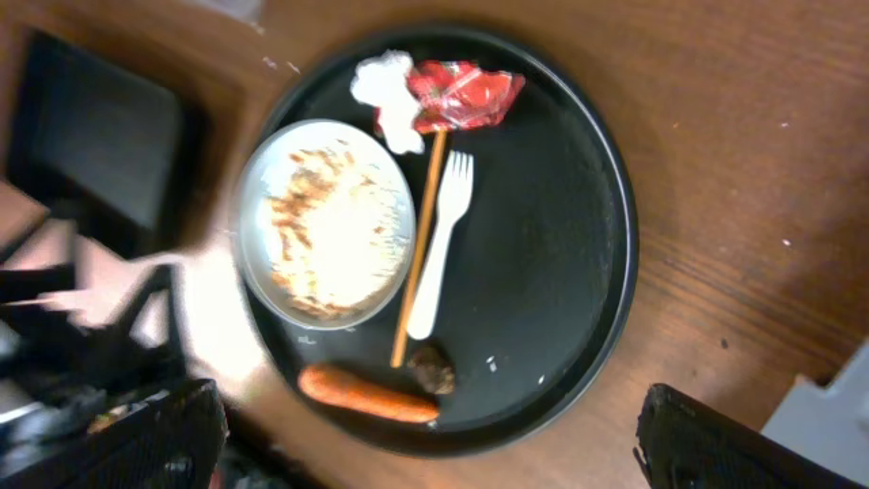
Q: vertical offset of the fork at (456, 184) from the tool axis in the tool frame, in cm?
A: down: 3.6
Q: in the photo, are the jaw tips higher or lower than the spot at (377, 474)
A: higher
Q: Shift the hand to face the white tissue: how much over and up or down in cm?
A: left: 4.5 / up: 3.9
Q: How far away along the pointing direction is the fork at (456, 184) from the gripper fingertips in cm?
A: 28.2
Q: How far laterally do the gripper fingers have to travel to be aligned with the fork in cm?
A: right: 2.0
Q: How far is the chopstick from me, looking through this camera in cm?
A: 37.1
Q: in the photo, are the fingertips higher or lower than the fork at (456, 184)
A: lower
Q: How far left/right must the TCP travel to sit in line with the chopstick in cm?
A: right: 0.3
